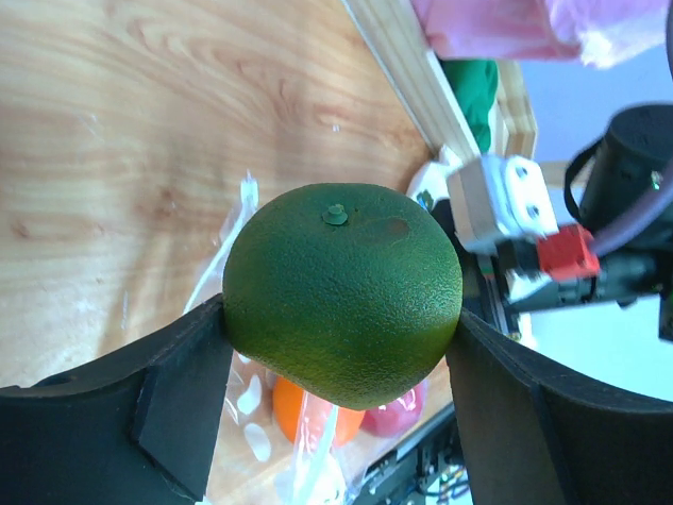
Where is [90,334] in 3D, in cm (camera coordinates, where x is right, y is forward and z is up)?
(-13.4, 22.6, -4.5)

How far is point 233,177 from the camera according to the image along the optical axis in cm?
29.5

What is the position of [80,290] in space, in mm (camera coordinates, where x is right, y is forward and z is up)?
(-136, 221, -20)

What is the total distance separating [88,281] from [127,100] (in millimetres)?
103

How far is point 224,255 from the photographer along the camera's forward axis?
0.29m

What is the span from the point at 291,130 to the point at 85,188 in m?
0.17

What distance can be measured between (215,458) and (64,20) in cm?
28.1

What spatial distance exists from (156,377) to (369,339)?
0.164 feet

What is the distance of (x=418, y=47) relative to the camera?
397 millimetres

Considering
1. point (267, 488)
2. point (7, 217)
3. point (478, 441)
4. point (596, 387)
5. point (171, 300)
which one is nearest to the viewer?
point (596, 387)

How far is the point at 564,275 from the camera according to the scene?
17.3 cm

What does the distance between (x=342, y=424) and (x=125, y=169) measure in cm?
22.8

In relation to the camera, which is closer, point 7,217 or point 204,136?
point 7,217

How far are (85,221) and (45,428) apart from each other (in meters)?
0.20

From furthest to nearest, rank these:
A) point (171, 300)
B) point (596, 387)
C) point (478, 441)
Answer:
point (171, 300), point (478, 441), point (596, 387)

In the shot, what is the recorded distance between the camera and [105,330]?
0.23m

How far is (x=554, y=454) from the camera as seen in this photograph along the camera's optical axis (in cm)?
6.8

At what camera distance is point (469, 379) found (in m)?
0.12

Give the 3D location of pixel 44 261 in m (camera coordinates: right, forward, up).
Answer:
(-0.146, 0.207, -0.004)

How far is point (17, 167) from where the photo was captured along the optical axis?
0.20 metres

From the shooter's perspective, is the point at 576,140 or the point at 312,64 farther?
the point at 576,140

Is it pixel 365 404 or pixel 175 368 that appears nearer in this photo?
pixel 175 368

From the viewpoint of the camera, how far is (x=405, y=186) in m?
0.49
